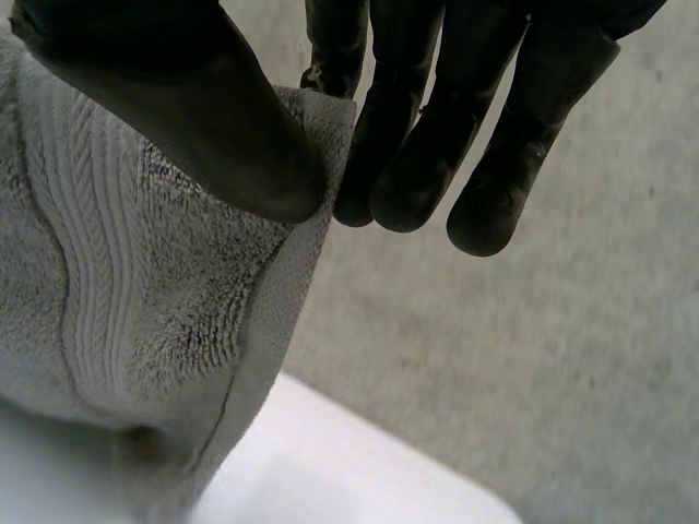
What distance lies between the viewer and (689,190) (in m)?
0.541

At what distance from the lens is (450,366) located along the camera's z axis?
61.4 centimetres

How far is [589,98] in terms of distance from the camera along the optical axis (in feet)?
1.812

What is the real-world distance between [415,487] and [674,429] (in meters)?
0.355

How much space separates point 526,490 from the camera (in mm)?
610

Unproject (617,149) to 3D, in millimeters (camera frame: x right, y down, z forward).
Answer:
(352, -142, 552)

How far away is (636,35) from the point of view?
0.537 meters

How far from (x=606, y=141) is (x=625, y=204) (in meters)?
0.086

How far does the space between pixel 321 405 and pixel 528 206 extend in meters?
0.401

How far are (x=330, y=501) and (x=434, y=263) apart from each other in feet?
1.070

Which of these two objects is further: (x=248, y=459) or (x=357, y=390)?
(x=357, y=390)

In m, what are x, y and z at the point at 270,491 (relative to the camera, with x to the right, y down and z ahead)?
(-0.081, 0.251, 0.458)

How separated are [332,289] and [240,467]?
0.265 metres

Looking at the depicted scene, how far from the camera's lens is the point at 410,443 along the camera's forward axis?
63.4 centimetres

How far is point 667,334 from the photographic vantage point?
1.838ft

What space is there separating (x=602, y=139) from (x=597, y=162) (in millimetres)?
30

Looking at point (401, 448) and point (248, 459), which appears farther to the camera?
point (401, 448)

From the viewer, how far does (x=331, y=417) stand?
60.9cm

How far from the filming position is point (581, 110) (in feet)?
1.821

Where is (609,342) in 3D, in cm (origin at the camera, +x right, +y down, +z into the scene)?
(35.5, 11.3, 57.3)
